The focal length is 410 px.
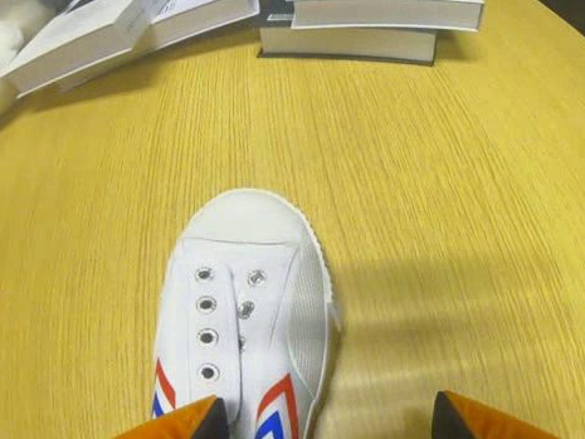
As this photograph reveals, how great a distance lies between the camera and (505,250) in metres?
0.226

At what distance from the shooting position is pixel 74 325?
0.238m

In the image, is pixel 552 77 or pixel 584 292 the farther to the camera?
pixel 552 77

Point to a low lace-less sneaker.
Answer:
[244, 366]

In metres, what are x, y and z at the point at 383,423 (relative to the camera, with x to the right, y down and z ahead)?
(0.045, 0.120, 0.184)

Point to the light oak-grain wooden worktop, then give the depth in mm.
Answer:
(520,193), 247 mm

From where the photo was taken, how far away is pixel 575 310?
0.198 meters

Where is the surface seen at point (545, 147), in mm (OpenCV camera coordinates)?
(188, -66, 265)

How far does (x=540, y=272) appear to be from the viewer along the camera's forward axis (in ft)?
0.706

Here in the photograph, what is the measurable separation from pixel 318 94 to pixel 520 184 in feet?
0.570

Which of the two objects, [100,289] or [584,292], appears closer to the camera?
[584,292]

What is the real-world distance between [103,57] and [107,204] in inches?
6.39

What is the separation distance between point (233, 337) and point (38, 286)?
7.30 inches

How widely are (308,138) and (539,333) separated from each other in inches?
8.41

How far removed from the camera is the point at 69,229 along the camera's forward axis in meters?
0.281

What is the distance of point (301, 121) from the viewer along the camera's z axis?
0.305 metres

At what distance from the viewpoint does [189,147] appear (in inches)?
12.03

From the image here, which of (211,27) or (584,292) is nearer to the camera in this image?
(584,292)

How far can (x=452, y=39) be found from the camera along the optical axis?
0.350m
